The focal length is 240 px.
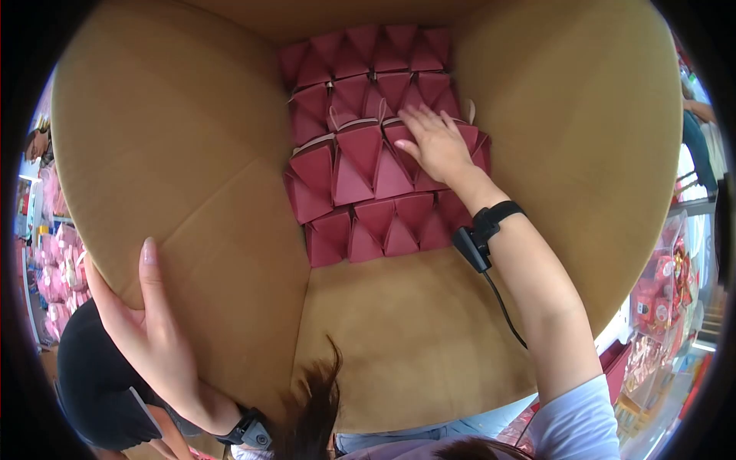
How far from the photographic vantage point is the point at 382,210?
1.535 feet

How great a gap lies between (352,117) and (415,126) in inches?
8.38

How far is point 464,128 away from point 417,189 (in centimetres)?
15.5

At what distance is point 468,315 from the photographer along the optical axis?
35.8 centimetres

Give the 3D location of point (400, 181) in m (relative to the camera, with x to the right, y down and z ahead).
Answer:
(0.048, -0.096, 0.439)

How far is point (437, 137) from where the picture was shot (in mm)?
330

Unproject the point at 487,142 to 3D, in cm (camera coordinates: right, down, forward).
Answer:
(21.9, -17.3, 39.8)

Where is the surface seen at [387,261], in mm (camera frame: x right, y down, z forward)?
(27, 66, 518)

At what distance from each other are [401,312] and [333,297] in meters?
0.141

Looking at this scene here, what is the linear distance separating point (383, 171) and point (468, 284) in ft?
0.882

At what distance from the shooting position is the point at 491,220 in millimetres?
251

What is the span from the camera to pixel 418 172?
17.13 inches

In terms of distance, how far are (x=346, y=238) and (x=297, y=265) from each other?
11.9 centimetres

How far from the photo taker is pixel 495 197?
0.852ft

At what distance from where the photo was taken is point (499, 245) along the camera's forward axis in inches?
9.68

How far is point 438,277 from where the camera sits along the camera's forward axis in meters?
0.450

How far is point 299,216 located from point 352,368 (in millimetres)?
301

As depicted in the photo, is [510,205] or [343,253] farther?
[343,253]

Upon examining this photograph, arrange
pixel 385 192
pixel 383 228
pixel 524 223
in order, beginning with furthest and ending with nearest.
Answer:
pixel 383 228 > pixel 385 192 > pixel 524 223

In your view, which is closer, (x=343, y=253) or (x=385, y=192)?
(x=385, y=192)

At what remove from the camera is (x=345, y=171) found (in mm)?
433

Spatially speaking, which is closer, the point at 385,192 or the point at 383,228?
the point at 385,192

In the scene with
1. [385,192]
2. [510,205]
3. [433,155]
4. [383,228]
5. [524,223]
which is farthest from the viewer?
[383,228]
